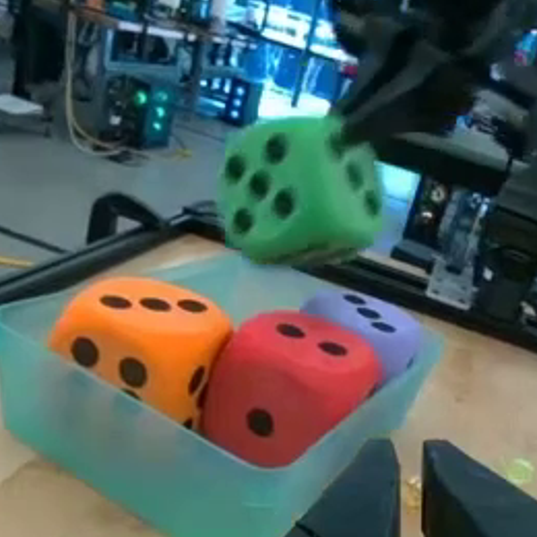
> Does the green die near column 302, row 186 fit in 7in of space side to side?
yes
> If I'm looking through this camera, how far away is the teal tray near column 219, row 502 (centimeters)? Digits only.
31.0
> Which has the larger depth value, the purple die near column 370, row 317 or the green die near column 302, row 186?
purple die
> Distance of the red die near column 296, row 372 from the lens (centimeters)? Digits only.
35.3
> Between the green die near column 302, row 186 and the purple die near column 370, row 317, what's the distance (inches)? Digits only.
4.6
